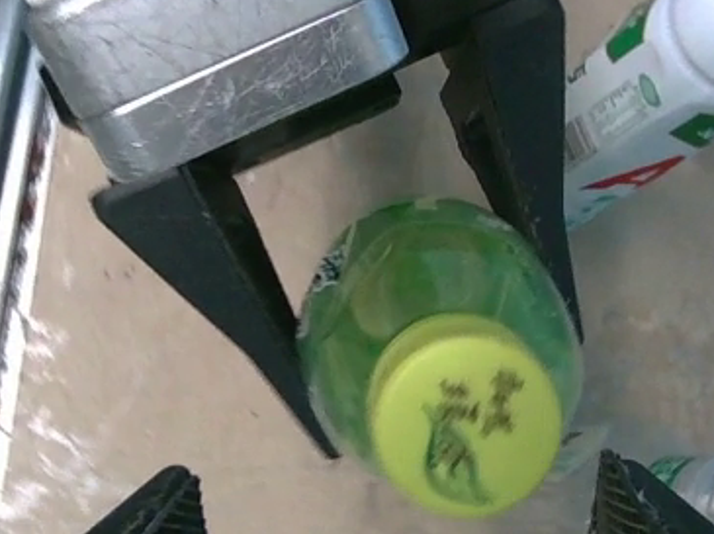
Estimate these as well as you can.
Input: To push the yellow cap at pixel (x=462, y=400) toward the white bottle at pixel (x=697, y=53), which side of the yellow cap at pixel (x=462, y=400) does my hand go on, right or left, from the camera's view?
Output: Left
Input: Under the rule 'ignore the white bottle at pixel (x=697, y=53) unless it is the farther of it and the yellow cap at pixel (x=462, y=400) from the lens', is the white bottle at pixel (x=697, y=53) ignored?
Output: No
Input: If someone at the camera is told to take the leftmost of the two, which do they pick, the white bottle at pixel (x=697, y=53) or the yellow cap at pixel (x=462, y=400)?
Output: The yellow cap
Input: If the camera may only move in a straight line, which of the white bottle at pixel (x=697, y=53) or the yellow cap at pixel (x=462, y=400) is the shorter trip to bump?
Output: The yellow cap
